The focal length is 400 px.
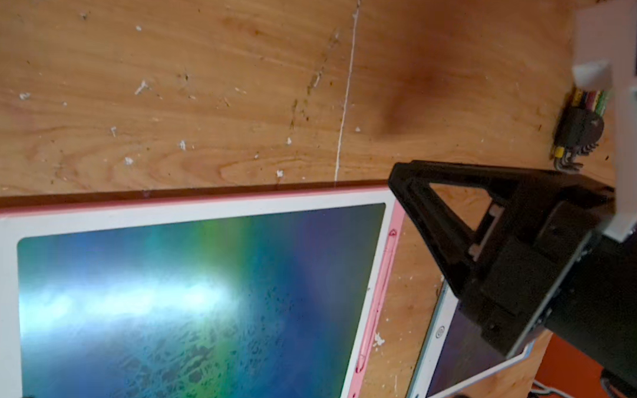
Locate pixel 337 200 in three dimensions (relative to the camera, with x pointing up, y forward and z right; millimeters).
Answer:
(-1, 269, 10)

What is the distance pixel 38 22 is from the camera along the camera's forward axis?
12.9 centimetres

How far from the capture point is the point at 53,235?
15.3 cm

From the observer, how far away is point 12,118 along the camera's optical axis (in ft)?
0.43

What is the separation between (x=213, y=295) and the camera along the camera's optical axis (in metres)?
0.22

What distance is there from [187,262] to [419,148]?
0.627ft

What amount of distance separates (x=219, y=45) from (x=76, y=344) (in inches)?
6.00

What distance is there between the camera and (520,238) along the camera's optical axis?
0.20m

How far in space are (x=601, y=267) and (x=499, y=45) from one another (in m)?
0.20

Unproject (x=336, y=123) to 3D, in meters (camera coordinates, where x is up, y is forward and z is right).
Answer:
(0.043, 0.249, 0.009)

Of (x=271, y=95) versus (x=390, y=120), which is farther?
(x=390, y=120)

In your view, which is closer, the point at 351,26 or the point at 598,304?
the point at 598,304

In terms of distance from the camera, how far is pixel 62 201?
15.3 cm

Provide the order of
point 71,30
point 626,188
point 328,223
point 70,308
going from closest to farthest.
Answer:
point 71,30 < point 70,308 < point 626,188 < point 328,223

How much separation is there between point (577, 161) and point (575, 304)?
0.36 m

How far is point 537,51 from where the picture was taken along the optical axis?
38.2 cm

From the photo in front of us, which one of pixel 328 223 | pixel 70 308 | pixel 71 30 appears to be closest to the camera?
pixel 71 30

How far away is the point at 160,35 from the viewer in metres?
0.16

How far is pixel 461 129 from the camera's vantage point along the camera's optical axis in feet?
1.12

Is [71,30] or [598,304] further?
[598,304]

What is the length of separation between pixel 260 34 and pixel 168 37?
48 millimetres

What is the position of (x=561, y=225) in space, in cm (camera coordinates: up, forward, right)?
(-1.0, 18.2, 9.5)

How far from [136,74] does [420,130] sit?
210 millimetres
